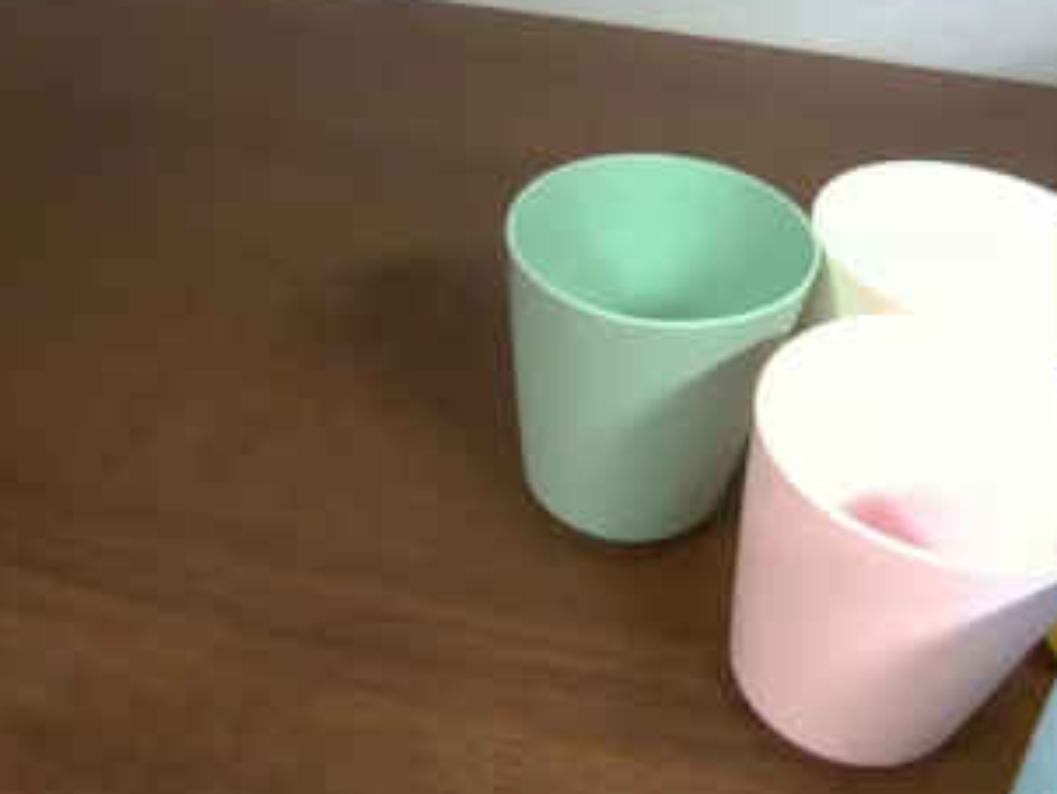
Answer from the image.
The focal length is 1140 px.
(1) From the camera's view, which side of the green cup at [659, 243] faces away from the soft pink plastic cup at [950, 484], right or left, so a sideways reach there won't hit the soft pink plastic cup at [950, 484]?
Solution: Left.
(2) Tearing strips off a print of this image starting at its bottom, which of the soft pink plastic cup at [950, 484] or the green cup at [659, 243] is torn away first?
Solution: The soft pink plastic cup.
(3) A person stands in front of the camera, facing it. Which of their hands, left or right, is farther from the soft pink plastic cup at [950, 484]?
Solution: Right.
